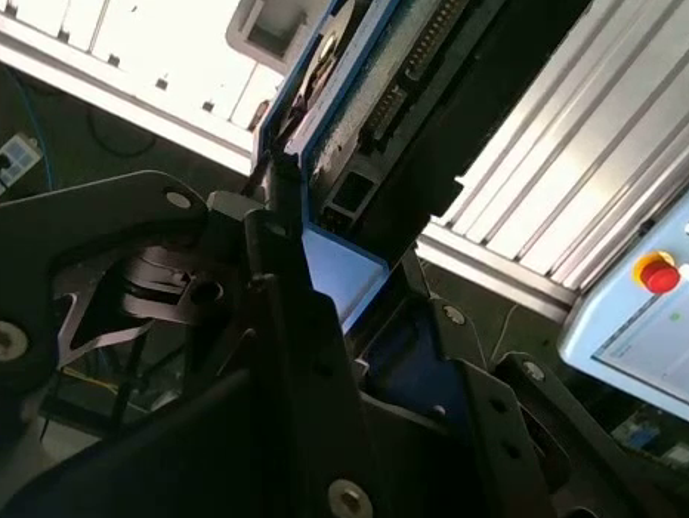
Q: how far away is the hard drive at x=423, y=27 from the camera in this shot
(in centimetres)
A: 11.0 cm.
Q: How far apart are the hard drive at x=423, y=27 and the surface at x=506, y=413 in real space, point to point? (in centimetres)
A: 7.0 cm.
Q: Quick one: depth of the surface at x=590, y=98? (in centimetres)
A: 49.5 cm.
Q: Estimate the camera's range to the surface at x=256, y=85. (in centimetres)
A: 46.3 cm.
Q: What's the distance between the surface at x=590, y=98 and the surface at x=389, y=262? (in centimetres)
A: 43.4 cm.
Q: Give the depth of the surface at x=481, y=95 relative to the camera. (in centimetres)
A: 11.2 cm.
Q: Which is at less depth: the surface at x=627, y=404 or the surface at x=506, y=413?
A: The surface at x=506, y=413.
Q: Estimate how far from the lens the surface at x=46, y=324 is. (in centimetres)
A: 6.9 cm.
